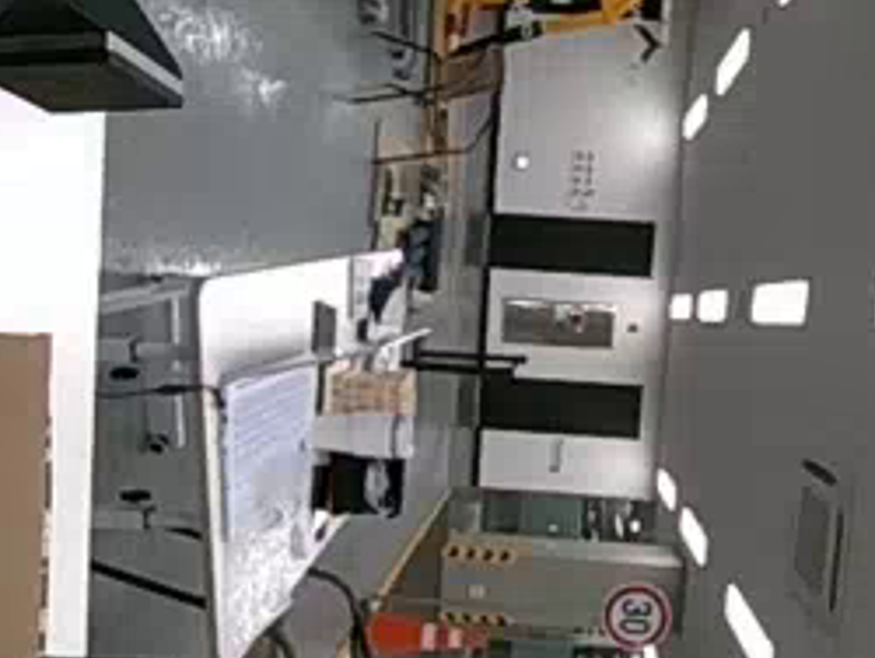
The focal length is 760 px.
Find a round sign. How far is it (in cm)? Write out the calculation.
Pixel: (642, 614)
Edges: (607, 617), (670, 617)
Size in the image = 670 - 607 = 63 px
True size ≈ 42.0 cm
Distance from the camera = focal length × true size / size in the image = 760 × 42.0 / 63 = 506.7 cm
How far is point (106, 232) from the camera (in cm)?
201.1
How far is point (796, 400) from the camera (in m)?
4.88
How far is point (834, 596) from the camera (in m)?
3.97
